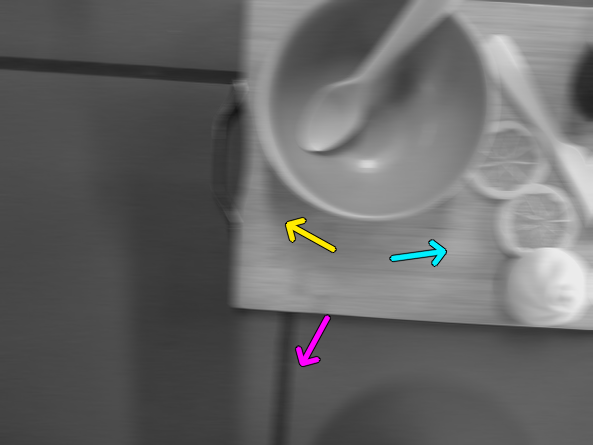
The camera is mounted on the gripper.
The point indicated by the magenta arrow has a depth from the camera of 13.9 in.
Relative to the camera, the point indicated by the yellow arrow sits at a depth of 13.0 in.
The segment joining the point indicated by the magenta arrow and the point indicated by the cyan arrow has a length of 5.7 in.
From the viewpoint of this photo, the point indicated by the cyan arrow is 13.0 in away.
